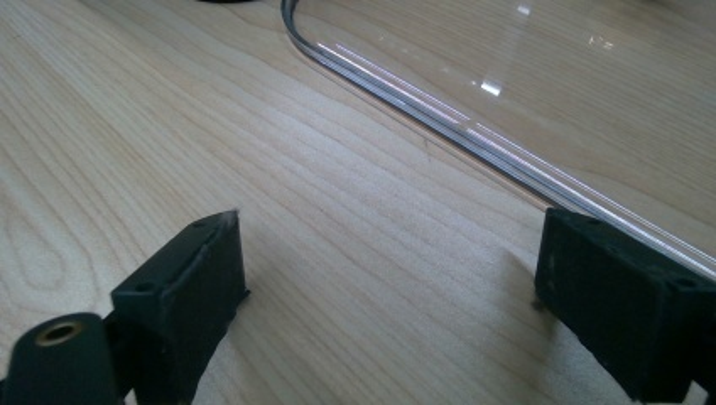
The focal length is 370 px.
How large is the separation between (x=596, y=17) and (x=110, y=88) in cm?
20.0

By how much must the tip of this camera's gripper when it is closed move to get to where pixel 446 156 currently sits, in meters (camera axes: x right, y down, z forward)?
(0.021, -0.022, 0.010)

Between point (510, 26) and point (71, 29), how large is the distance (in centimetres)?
18.6

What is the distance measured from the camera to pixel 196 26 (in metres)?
0.156

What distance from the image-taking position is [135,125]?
0.424 ft

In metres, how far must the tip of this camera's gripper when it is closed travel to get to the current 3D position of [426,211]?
0.013

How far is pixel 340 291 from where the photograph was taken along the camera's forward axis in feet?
0.330

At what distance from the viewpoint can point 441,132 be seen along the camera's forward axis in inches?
4.99

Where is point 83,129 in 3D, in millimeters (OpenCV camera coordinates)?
(-97, -26, 129)

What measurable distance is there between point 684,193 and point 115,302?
15.3 centimetres

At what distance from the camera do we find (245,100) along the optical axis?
135 mm

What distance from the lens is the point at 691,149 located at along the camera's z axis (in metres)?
0.123

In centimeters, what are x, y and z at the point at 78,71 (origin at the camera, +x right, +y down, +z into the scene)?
(-10.9, -5.1, 14.3)

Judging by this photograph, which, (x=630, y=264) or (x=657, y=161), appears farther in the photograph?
(x=657, y=161)

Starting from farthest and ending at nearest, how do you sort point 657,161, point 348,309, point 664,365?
point 657,161 → point 348,309 → point 664,365

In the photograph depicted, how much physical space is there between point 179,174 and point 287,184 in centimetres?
3.6

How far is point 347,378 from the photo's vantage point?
90mm

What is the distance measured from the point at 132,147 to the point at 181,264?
0.081 meters

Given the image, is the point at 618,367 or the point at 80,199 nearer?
the point at 618,367

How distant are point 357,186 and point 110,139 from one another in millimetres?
88

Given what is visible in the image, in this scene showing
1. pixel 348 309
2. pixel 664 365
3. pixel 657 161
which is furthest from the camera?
pixel 657 161

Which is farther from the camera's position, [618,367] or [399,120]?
[399,120]

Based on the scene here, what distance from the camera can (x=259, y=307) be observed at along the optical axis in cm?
9.9

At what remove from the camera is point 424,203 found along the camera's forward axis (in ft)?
0.373

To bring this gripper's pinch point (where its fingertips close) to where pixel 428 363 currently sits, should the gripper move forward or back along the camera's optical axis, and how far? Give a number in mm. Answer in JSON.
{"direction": "back", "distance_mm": 21}

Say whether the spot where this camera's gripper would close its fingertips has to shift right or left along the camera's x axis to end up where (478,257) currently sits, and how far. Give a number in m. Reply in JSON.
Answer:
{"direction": "right", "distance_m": 0.026}

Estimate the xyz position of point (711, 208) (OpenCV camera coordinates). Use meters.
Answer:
(0.109, 0.002, 0.112)
